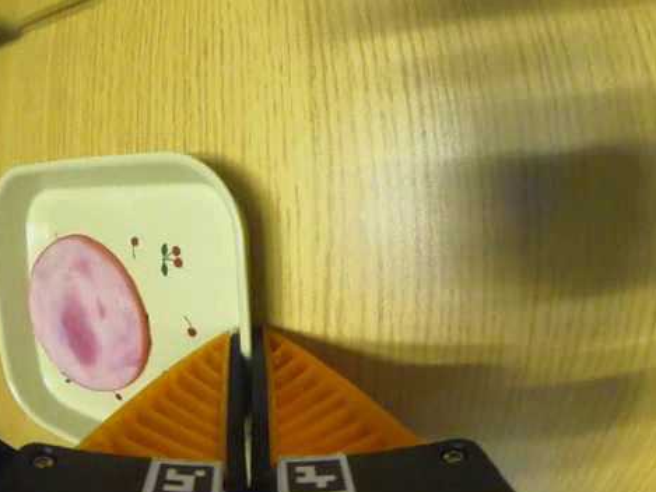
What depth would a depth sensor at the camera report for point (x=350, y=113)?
5.3 in
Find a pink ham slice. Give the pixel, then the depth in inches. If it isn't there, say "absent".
(x=88, y=312), 6.7 in
